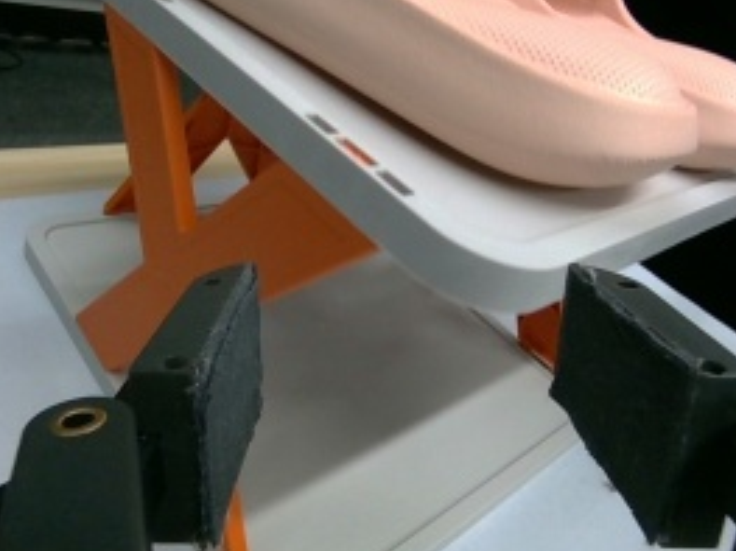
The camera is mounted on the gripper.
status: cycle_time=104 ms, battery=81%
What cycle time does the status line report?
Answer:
104 ms
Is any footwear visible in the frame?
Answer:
Yes, there is.
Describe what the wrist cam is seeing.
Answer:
Two black gripper fingers are open in front of a grey two-level rack with orange supports, with pink shoes on its upper level.
Point (x=284, y=88) and the shelf at (x=395, y=197): which of them is farther from the lens?
Answer:
point (x=284, y=88)
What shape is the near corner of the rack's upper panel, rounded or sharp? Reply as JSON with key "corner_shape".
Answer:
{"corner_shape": "rounded"}
Can you measure point (x=320, y=460) to the shelf at (x=395, y=197) in m? Digits only.
Answer:
0.177
What's the camera's distance to point (x=244, y=110) in m? Digits only.
Answer:
0.157
Checking: how far is point (x=709, y=499) from my camera right now in m? Digits only.
Answer:
0.074
